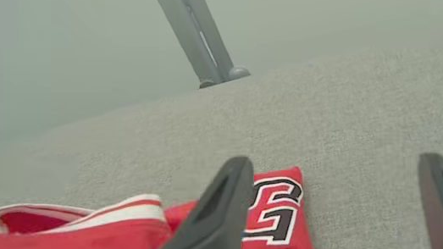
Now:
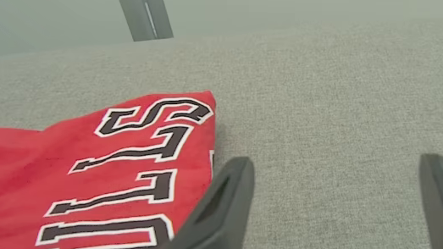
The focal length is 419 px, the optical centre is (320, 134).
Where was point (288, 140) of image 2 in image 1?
[364, 199]
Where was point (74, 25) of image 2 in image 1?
[142, 70]
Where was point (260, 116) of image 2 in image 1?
[331, 171]
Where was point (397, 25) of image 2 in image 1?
out of view
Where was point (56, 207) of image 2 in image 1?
out of view
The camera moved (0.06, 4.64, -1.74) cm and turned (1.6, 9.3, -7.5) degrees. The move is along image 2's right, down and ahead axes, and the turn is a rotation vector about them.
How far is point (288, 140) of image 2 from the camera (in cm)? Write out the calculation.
In image 1: (364, 199)
Lens distortion: small
Corrected for the turn = (364, 199) rotated by (-1.6, -9.3, 7.5) degrees = (286, 212)
Shift in y = 212 - 140 = 72 px
Pixels from centre = 212 - 134 = 78 px
Depth = (focal length · move down - pixels from centre · move ahead) / shift = (419 · 4.64 - 78 · (-1.74)) / 72 = (1944.16 - (-135.72)) / 72 = 2079.88 / 72 = 28.9 cm
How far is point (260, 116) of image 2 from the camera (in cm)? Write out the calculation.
In image 1: (331, 171)
Lens distortion: small
Corrected for the turn = (331, 171) rotated by (-1.6, -9.3, 7.5) degrees = (257, 180)
Shift in y = 180 - 116 = 64 px
Pixels from centre = 180 - 134 = 46 px
Depth = (focal length · move down - pixels from centre · move ahead) / shift = (419 · 4.64 - 46 · (-1.74)) / 64 = (1944.16 - (-80.04)) / 64 = 2024.2 / 64 = 31.6 cm
